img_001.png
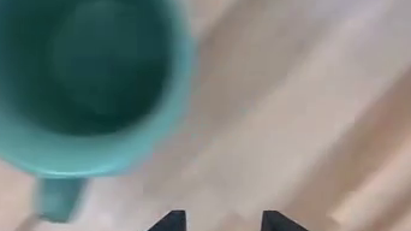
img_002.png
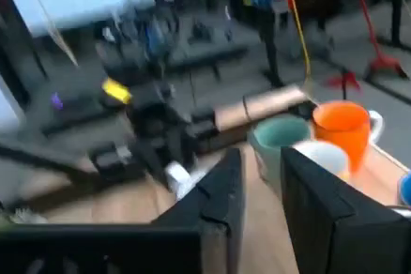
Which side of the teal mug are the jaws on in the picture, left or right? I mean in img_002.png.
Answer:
Left.
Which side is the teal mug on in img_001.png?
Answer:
Left.
